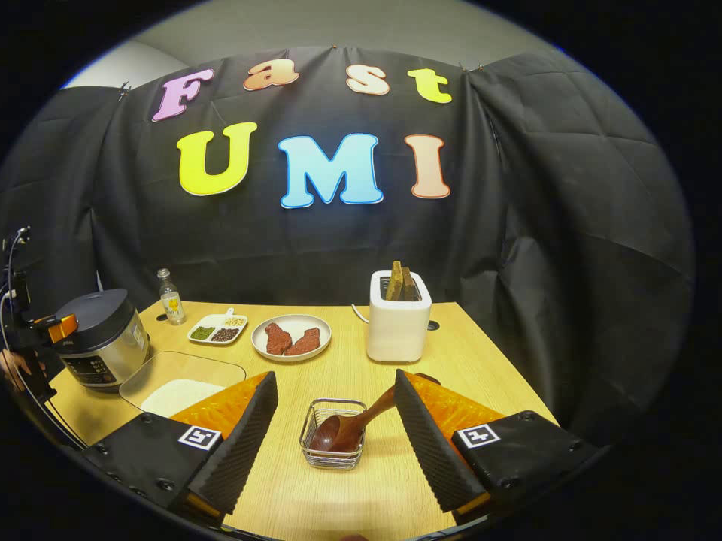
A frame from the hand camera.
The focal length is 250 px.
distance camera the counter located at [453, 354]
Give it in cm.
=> Roughly 49.1cm.
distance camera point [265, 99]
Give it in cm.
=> Approximately 66.6cm.
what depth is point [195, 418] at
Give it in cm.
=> Close to 6.5cm.
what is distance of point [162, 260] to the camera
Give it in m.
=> I'd estimate 0.743m.
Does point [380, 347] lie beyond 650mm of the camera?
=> no
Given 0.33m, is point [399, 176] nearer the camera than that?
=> no
